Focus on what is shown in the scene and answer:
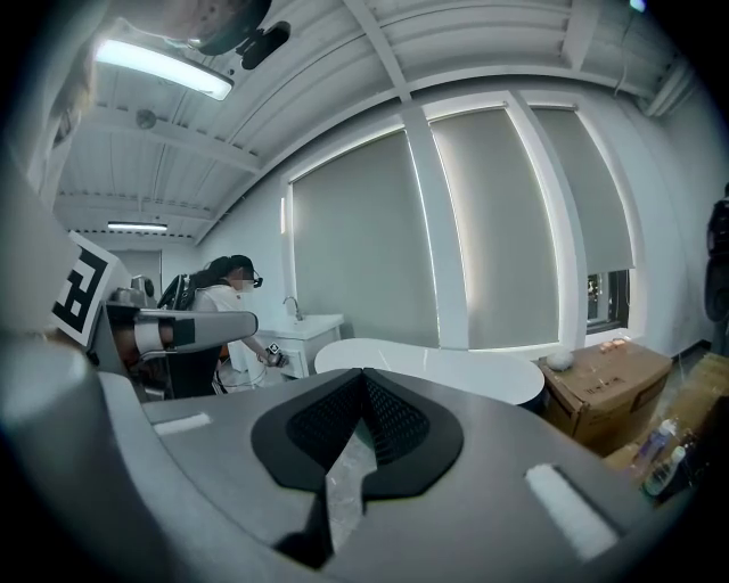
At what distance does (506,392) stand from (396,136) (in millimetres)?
2152

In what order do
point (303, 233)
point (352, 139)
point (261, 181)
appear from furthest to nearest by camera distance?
point (261, 181), point (303, 233), point (352, 139)

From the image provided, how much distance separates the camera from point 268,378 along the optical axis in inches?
51.47

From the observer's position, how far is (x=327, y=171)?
1.67 m

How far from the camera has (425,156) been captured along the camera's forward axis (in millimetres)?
1102

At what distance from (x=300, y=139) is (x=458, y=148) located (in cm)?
152.1

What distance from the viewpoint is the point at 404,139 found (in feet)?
4.22

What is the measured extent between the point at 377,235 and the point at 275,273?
128.6cm

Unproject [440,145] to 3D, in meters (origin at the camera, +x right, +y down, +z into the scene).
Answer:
(0.638, -1.203, 1.156)

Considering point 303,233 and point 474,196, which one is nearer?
point 474,196

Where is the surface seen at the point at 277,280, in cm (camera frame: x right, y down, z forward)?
(-102.4, -6.4, 188.1)

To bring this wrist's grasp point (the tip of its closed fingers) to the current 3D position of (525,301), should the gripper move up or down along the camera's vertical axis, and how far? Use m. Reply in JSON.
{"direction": "down", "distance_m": 0.056}

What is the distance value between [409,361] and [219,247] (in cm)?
381.9

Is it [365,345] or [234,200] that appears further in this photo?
[234,200]

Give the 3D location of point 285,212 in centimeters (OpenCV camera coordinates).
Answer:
(-95.1, -88.0, 185.4)

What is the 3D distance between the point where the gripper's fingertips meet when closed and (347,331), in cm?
159.5

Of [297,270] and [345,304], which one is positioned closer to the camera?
[345,304]

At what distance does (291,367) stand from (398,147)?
6.787 ft

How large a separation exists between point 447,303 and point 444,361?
402mm

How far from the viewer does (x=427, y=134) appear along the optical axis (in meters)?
1.07

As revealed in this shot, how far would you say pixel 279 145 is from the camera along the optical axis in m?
1.54

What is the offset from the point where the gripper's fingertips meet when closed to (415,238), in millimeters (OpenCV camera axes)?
(408, -437, 1224)

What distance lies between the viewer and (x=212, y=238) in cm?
298.0

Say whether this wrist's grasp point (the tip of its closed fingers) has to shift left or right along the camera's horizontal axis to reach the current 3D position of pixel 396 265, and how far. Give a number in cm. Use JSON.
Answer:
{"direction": "right", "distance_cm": 27.0}

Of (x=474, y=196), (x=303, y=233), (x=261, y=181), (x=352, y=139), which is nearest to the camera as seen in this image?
(x=474, y=196)

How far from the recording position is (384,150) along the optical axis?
4.529ft

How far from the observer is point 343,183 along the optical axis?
1.58m
